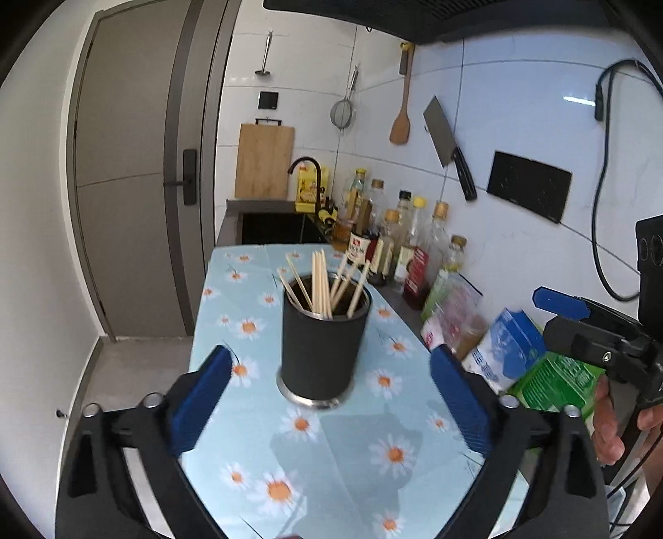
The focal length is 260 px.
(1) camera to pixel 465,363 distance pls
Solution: Pixel 465,363 has a depth from the camera of 15.3 in.
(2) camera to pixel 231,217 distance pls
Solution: Pixel 231,217 has a depth from the camera of 40.8 in.
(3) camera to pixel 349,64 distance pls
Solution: Pixel 349,64 has a depth from the camera of 36.8 in.
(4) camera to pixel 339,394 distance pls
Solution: Pixel 339,394 has a depth from the camera of 13.4 in.
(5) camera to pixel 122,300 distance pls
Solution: Pixel 122,300 has a depth from the camera of 46.5 in.
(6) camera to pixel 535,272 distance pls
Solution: Pixel 535,272 has a depth from the camera of 13.1 in.
